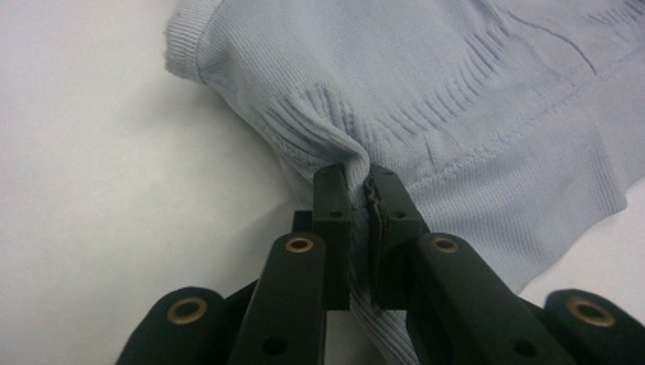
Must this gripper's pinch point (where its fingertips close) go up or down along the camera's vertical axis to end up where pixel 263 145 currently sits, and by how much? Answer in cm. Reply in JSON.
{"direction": "up", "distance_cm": 2.4}

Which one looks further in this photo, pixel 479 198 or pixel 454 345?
pixel 479 198

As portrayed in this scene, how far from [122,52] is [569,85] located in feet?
0.816

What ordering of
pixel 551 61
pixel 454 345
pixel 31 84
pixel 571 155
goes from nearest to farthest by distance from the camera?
pixel 454 345, pixel 31 84, pixel 571 155, pixel 551 61

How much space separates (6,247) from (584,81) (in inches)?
11.52

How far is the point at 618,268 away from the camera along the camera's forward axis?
158 millimetres

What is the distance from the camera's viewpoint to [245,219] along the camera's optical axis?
0.126m

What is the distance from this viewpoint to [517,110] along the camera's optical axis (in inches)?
6.98

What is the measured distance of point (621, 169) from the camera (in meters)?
0.182

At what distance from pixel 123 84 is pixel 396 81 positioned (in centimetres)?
13.0

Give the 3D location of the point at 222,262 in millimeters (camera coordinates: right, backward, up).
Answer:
(-35, -116, -28)

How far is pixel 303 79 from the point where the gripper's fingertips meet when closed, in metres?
0.048

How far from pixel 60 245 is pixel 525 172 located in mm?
198

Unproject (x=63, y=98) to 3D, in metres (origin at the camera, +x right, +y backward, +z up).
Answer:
(-0.113, -0.142, 0.037)

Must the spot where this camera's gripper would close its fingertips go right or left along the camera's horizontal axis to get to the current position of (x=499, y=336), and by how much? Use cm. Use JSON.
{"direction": "right", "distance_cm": 1.7}

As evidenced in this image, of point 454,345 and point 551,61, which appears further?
point 551,61

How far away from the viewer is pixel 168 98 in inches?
5.91

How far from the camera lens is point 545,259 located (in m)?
0.148

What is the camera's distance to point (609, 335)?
0.052 meters

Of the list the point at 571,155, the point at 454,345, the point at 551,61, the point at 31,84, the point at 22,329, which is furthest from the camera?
the point at 551,61

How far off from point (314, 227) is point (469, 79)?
5.79 inches

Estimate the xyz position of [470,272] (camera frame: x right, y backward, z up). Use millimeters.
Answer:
(29, -64, -17)

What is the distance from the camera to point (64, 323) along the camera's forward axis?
100 mm

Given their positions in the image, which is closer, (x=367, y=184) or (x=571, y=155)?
(x=367, y=184)

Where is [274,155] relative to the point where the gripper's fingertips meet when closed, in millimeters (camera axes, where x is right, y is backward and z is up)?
(-30, -29, 19)

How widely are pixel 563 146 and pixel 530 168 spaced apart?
0.096 ft

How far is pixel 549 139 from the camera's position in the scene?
6.85 inches
